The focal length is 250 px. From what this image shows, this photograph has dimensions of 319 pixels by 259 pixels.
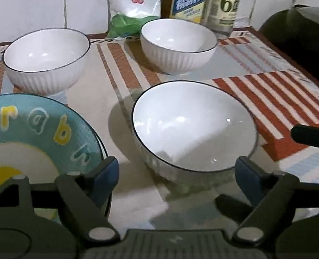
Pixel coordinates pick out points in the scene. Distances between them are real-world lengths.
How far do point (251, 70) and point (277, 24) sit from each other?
0.265 m

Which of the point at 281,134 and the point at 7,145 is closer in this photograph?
the point at 7,145

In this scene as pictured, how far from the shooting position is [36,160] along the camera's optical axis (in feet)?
0.714

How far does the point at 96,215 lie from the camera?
74 millimetres

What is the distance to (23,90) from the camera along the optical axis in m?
0.317

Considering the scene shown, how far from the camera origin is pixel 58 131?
0.762ft

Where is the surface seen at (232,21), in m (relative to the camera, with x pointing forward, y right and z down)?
(0.486, 0.155, -0.228)

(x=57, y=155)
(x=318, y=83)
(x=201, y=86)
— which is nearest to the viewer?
(x=57, y=155)

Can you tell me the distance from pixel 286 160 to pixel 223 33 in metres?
0.331

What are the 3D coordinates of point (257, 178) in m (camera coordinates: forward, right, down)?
(0.110, 0.045, 0.023)

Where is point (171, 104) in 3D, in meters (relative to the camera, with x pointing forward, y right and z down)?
(0.276, 0.013, -0.028)

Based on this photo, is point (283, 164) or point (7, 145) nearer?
point (7, 145)

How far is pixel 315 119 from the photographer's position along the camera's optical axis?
351mm

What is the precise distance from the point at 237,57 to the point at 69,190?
449mm

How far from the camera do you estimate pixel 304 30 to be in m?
0.467

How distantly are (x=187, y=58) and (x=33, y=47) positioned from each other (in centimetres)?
22.5

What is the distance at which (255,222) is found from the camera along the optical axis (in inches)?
2.59

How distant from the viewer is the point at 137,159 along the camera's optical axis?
0.868ft

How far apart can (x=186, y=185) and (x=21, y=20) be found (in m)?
0.411

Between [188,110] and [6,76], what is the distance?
0.921 ft

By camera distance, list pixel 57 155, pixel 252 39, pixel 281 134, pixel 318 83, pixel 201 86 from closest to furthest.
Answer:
pixel 57 155, pixel 201 86, pixel 281 134, pixel 318 83, pixel 252 39

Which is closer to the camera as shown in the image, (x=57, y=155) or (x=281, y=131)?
(x=57, y=155)

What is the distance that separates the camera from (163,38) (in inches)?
15.72
